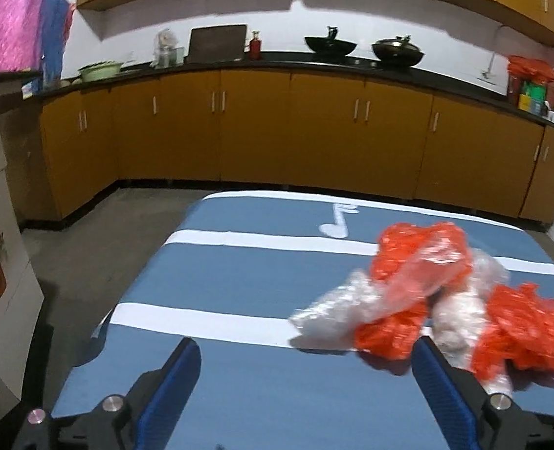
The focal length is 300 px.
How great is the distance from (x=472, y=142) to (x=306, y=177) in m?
0.977

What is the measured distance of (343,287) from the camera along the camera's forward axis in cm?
21.0

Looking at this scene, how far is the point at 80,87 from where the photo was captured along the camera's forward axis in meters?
1.277

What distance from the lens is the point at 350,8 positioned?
62.87 inches

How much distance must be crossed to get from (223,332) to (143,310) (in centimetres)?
7.8

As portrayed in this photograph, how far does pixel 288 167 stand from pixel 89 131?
1.200 meters

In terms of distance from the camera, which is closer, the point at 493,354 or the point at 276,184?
the point at 493,354

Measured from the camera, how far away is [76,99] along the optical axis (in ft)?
4.157

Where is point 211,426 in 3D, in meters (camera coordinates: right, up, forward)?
(-0.042, -0.117, 0.146)

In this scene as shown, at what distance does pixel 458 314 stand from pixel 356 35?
2045mm

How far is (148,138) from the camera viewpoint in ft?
5.437

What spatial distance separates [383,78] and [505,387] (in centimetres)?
153.1

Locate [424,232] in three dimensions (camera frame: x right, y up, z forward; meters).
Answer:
(0.136, -0.004, 0.257)

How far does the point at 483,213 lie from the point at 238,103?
1.620 m

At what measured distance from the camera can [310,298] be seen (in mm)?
252

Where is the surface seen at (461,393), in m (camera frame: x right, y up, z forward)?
(0.051, -0.046, 0.062)

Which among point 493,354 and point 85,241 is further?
point 85,241

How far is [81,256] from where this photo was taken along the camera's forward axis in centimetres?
118.5

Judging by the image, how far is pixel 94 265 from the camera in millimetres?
1122

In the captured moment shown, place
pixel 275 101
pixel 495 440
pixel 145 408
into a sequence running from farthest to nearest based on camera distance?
1. pixel 275 101
2. pixel 145 408
3. pixel 495 440

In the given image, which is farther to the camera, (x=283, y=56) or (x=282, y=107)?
(x=283, y=56)

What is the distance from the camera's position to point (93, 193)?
5.161ft

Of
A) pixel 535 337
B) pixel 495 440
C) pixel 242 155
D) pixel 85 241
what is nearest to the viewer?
pixel 495 440
